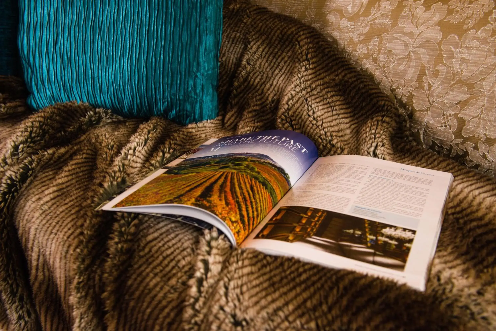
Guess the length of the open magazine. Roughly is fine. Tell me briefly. close to 15 inches
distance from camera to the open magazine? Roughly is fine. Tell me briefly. About 20 inches.
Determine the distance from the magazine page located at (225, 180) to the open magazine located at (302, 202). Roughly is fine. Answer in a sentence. They're about 4 inches apart.
